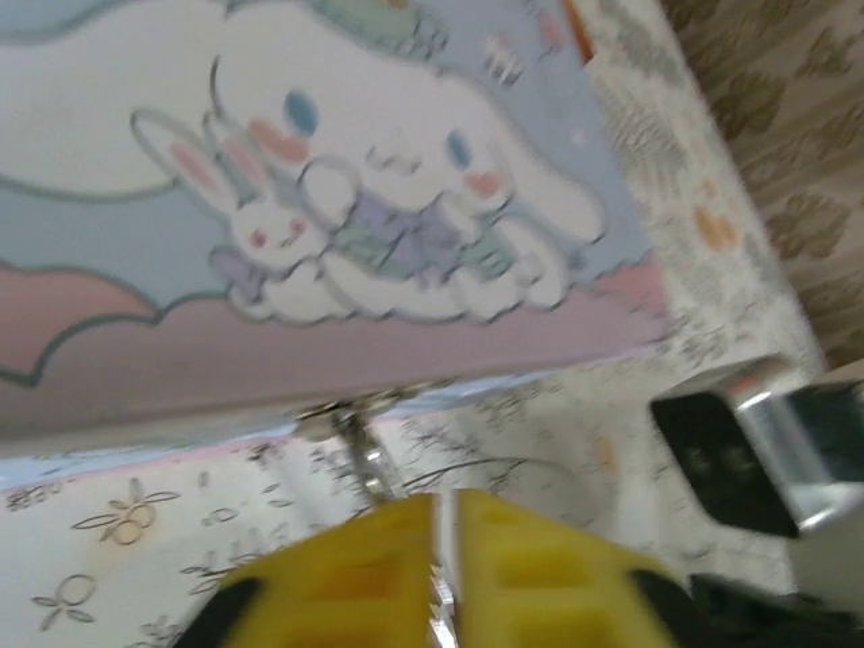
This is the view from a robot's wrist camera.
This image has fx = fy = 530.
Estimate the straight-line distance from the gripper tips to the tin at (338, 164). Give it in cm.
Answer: About 6.4 cm from the tin at (338, 164).
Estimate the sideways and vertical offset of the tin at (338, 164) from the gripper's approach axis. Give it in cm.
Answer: The gripper should go 1.8 cm left and 5.8 cm up.
